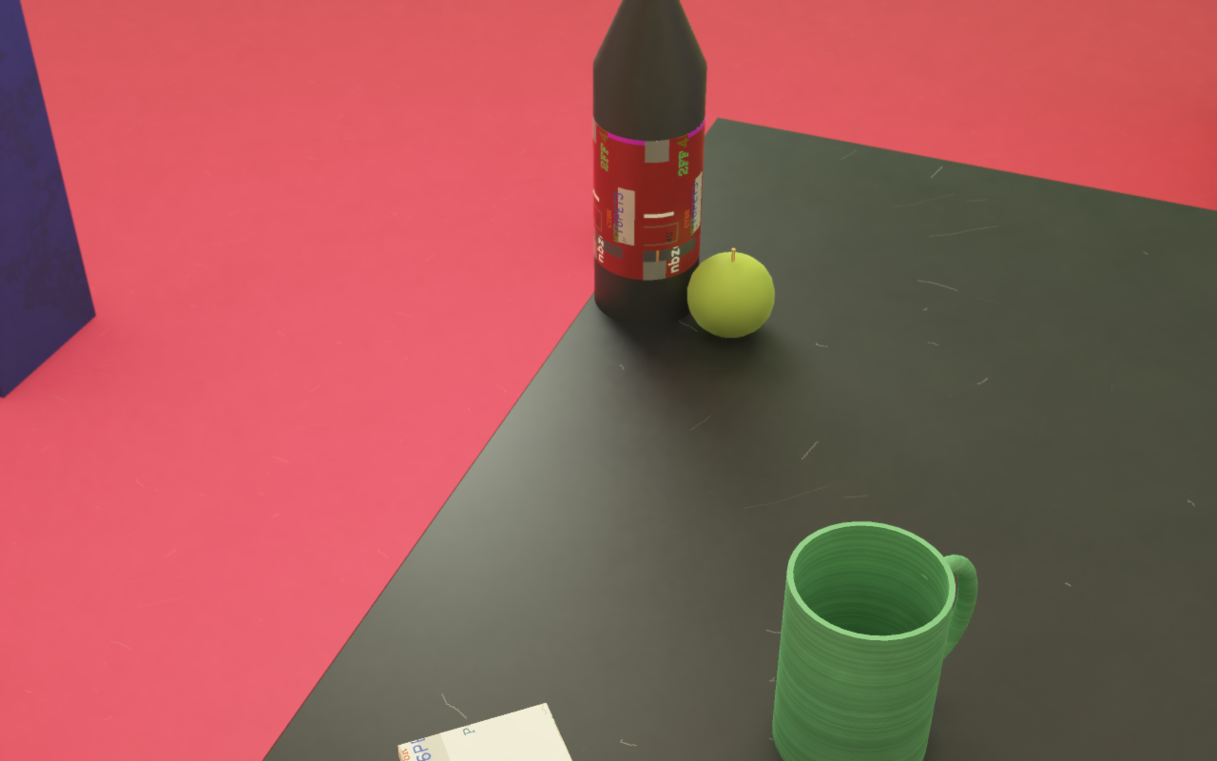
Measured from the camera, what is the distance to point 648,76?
102.4 centimetres

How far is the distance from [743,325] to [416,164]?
192.1cm

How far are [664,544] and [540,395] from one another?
0.166 metres

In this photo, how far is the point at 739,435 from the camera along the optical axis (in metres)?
1.044

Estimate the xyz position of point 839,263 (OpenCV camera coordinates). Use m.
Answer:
(0.174, -0.088, 1.204)

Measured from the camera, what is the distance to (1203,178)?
9.498 ft

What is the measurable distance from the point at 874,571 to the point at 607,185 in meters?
0.373

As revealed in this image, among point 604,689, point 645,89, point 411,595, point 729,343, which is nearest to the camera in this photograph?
point 604,689

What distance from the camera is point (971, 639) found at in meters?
0.902

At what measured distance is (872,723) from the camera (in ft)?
2.567

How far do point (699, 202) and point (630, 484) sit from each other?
0.219 meters

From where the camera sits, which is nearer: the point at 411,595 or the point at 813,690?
the point at 813,690

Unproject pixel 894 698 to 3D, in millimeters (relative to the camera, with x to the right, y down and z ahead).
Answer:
(138, 154, 773)

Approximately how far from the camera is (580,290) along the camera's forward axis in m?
2.612

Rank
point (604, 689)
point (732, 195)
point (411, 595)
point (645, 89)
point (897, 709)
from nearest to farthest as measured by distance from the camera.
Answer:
point (897, 709) < point (604, 689) < point (411, 595) < point (645, 89) < point (732, 195)

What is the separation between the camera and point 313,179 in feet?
9.490

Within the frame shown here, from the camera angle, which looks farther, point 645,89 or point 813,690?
point 645,89

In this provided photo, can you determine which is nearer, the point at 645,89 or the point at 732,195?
the point at 645,89

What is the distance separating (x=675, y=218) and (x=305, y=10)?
2559 mm

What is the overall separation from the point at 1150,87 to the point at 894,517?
8.071 ft

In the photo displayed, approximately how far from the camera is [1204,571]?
0.945 m

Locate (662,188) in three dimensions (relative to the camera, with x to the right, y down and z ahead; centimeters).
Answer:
(3.6, -12.9, 107.2)

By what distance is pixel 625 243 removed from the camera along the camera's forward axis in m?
1.101
